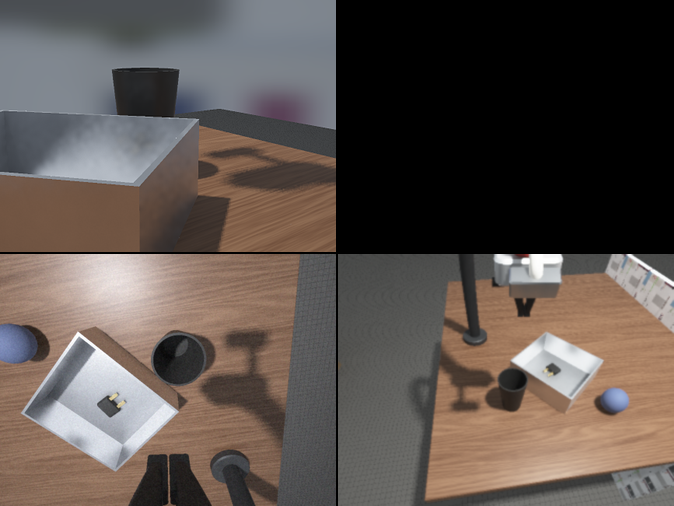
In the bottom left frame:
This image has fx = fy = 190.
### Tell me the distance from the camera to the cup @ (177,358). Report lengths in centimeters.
35.2cm

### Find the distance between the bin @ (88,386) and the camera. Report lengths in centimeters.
38.7cm

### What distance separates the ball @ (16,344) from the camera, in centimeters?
30.2cm

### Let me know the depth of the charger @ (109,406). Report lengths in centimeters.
38.7cm

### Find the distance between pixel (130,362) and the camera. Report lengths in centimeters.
33.5cm

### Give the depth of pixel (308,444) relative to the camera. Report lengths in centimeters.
158.2cm

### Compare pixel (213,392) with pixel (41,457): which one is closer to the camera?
pixel (213,392)

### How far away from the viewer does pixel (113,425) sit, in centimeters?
42.2cm

